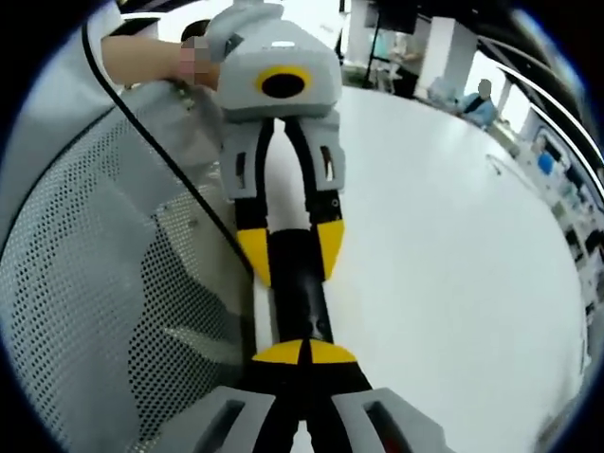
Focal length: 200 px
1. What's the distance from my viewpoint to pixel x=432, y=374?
10.7 centimeters
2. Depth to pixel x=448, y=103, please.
167.3 centimeters
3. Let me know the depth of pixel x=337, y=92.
10.1 centimeters
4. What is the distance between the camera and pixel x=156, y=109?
12.8 centimeters
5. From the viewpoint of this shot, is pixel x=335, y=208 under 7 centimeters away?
no
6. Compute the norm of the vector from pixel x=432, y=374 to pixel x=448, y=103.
289.5 centimeters
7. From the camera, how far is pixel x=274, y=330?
13.4 centimeters
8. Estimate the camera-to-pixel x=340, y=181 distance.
14.1 centimeters
